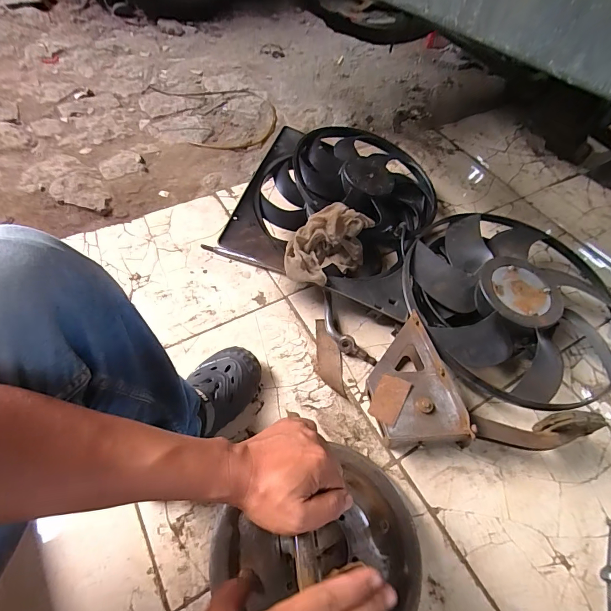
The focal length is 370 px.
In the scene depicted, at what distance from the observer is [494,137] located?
44.81 inches

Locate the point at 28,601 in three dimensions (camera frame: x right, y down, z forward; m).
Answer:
(-0.374, 0.399, 0.502)

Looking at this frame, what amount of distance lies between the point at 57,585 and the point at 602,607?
775 millimetres

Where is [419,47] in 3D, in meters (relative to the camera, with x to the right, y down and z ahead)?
(0.417, -0.948, 1.365)

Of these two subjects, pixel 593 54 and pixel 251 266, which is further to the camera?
pixel 251 266

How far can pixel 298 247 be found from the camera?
79.1 centimetres

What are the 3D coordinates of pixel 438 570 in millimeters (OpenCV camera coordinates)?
(200, 399, 561)

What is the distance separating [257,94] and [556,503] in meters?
1.303

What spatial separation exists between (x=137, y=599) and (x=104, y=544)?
0.294 feet

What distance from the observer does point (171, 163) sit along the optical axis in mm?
1044

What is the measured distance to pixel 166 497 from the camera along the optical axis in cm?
28.5

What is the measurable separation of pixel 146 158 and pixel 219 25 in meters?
0.737

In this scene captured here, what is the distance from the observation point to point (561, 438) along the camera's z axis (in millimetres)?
598

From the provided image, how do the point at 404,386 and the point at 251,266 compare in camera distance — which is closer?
the point at 404,386

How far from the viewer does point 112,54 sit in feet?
4.260

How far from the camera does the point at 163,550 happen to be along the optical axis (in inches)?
21.73

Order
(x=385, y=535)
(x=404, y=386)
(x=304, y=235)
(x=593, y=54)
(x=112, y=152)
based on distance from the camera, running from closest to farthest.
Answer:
(x=593, y=54), (x=385, y=535), (x=404, y=386), (x=304, y=235), (x=112, y=152)

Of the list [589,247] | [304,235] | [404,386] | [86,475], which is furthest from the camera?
[589,247]

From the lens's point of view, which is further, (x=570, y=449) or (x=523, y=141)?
(x=523, y=141)

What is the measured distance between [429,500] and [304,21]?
5.429ft

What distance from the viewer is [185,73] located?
1259 mm

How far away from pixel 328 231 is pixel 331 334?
21.6 centimetres

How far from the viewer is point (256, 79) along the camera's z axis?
4.235 feet
